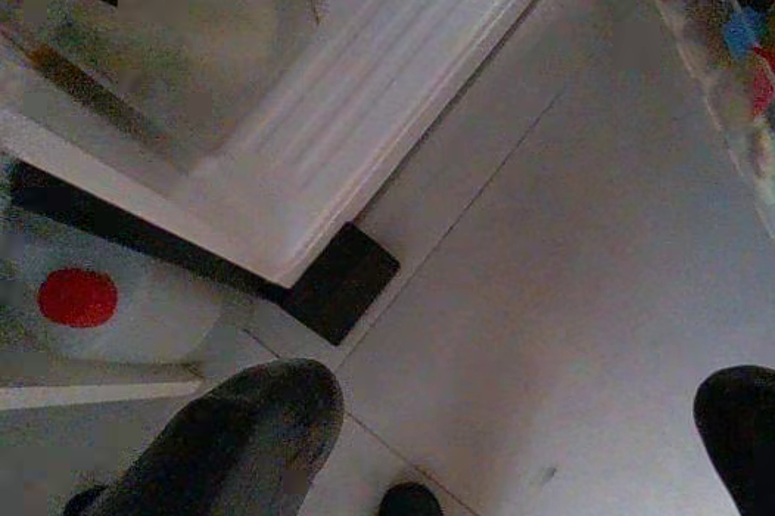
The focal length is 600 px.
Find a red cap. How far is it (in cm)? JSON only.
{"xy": [77, 298], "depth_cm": 41.9}
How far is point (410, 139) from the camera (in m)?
0.650
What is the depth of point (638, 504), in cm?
67.8
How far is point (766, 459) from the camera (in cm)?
8.3
